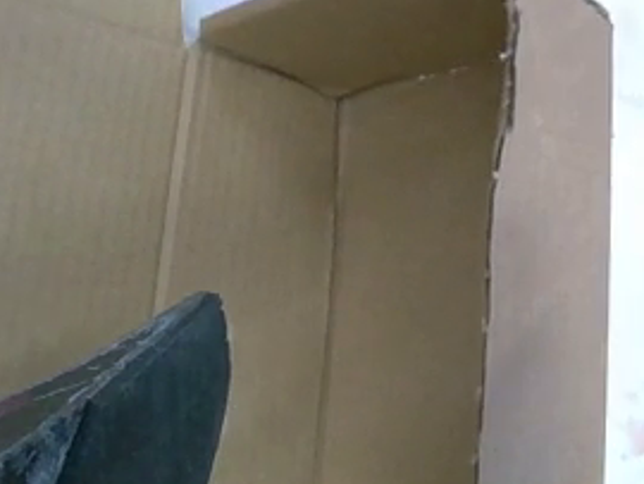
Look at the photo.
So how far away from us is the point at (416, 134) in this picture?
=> 24.5 cm
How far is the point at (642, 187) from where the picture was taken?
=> 34.9 cm
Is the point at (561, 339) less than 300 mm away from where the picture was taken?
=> Yes
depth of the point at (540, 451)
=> 17.4 cm
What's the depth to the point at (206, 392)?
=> 14.0 cm
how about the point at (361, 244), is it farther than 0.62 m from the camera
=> No
